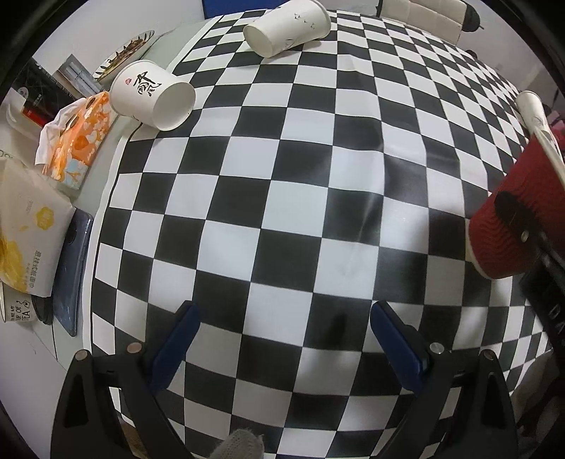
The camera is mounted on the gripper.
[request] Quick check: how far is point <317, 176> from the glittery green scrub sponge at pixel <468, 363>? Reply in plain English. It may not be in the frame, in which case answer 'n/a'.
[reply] n/a
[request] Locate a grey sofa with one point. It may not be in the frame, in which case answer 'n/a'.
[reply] n/a
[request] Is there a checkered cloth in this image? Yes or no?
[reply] yes
